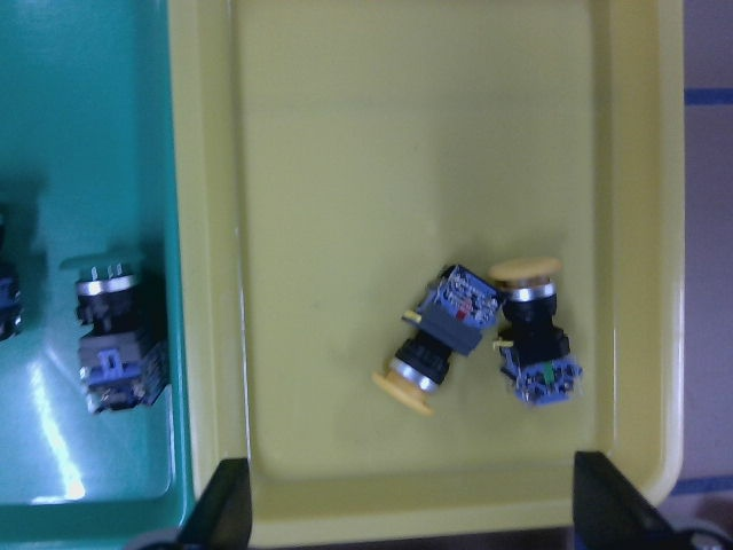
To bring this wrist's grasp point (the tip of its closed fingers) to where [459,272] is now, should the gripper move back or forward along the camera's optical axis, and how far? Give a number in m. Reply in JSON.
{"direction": "forward", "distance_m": 0.114}

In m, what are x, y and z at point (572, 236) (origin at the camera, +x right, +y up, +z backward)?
(0.114, 0.020, -0.304)

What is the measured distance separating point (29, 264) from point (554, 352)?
282mm

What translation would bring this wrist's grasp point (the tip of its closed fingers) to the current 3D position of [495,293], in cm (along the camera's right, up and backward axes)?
(5.2, 4.8, -11.5)

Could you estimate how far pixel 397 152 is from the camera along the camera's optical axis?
11.56 inches

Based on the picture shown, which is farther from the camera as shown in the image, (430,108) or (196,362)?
(430,108)

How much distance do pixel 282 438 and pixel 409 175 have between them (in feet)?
0.536

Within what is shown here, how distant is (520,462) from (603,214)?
152mm

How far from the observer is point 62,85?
0.913ft

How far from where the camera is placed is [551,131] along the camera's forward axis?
0.300m

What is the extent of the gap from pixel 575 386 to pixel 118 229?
258mm

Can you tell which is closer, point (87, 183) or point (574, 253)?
point (87, 183)

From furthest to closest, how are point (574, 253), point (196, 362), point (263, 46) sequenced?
point (574, 253) → point (263, 46) → point (196, 362)

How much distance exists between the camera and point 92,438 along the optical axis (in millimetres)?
289

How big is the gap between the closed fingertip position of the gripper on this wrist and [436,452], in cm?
15.5

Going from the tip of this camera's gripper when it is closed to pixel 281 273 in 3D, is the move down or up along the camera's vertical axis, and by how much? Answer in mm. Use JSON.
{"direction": "up", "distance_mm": 59}

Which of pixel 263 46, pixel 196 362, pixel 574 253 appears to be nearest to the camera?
pixel 196 362

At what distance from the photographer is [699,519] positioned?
0.323 m

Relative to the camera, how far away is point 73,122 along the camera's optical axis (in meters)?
0.280

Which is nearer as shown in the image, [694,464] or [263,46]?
[263,46]

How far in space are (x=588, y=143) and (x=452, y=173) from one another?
8.0 centimetres

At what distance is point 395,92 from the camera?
0.292 meters

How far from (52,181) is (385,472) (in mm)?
243

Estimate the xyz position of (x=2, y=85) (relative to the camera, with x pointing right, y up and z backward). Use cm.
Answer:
(-19.5, 9.8, -27.6)

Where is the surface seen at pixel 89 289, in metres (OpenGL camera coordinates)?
(-0.134, -0.008, -0.251)

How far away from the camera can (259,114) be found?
28.6 centimetres

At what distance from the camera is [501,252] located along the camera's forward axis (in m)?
0.302
